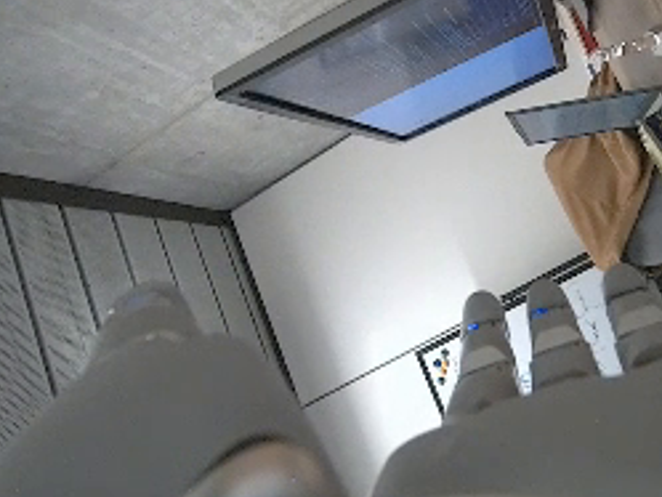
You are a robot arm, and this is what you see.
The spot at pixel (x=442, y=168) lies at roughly 7.8 feet from the camera.
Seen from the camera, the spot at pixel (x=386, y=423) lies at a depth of 7.8 feet.
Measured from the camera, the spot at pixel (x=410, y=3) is 2.0 feet away.
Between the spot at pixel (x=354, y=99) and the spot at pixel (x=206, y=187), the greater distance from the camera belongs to the spot at pixel (x=206, y=187).
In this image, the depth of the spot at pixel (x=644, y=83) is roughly 3.0 feet.
